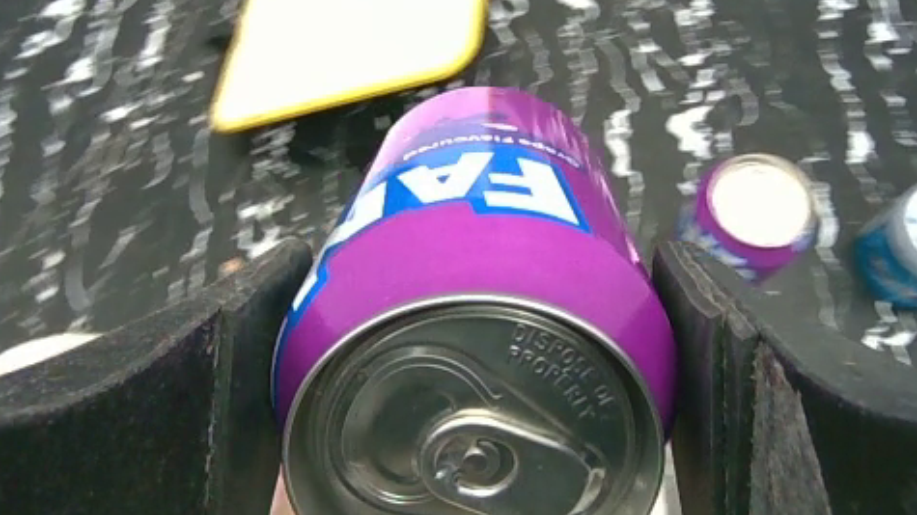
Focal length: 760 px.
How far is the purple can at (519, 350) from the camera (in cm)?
11.4
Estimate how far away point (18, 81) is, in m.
0.534
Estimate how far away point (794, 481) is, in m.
0.084
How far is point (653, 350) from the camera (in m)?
0.112
